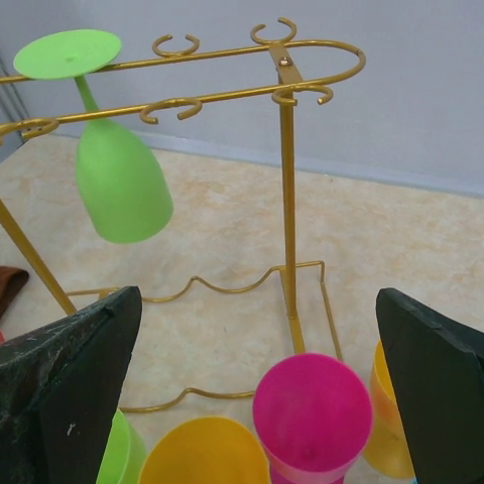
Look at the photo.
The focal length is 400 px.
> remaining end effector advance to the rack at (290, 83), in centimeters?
Roughly 14.6 centimeters.
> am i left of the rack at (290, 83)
Yes.
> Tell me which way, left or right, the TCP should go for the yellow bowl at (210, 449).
Left.
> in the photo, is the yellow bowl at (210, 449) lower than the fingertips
Yes.
